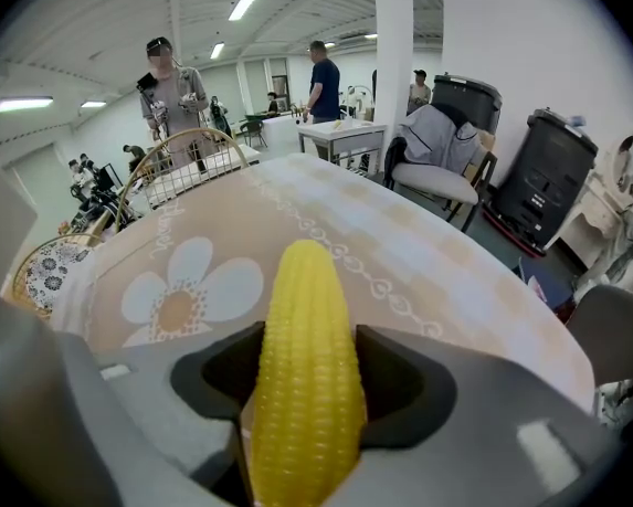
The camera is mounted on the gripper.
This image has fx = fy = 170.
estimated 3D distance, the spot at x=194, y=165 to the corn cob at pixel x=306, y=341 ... 131.5 centimetres
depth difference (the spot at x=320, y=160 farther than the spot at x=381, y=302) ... 17.3 centimetres
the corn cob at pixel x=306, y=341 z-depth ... 6.7 centimetres
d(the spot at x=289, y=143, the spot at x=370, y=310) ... 429.0 centimetres
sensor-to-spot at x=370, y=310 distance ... 11.9 centimetres
